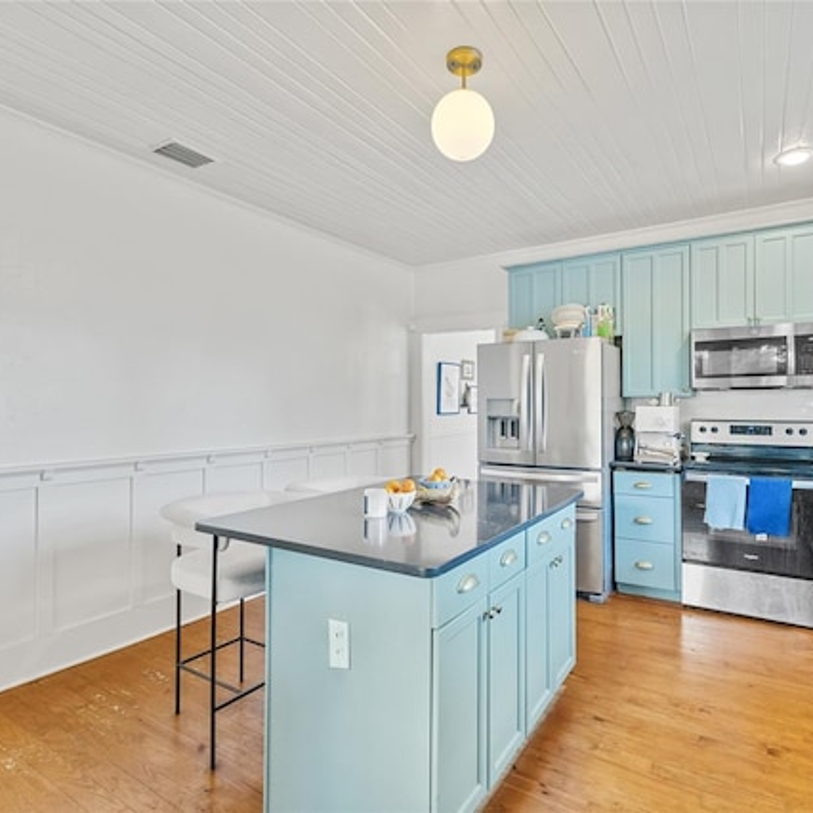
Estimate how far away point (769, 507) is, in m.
3.285
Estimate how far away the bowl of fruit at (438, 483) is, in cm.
234.0
